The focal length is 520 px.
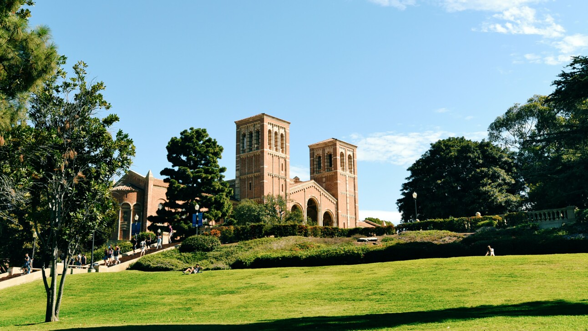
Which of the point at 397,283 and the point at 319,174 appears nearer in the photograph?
the point at 397,283

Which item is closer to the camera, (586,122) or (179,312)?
(179,312)

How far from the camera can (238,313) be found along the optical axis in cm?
1625

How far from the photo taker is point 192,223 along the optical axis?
45438mm

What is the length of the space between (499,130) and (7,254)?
5153cm

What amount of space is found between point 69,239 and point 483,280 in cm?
1411

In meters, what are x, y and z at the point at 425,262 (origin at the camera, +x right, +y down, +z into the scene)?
(6.03, 4.46, 23.92)

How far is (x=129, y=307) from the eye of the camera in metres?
19.2

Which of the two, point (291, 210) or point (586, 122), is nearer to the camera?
point (586, 122)

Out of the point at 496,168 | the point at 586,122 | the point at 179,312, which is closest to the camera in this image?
the point at 179,312

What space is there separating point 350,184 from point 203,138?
3338 cm

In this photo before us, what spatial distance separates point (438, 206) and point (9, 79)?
4416 cm

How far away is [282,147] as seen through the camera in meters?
69.5

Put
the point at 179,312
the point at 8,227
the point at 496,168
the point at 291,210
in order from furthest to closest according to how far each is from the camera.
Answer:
1. the point at 291,210
2. the point at 496,168
3. the point at 8,227
4. the point at 179,312

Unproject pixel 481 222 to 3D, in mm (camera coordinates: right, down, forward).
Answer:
(14233, 4296, 39500)

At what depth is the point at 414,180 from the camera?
5706cm

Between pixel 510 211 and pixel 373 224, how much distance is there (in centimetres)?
3038

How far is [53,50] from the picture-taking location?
49.7 ft

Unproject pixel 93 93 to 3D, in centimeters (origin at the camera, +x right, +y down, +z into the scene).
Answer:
(-651, -234, 1691)

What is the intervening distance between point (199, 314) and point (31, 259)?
827 inches

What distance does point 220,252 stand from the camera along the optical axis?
120ft

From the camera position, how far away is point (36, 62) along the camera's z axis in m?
14.7

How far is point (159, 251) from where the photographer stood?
38.3 m
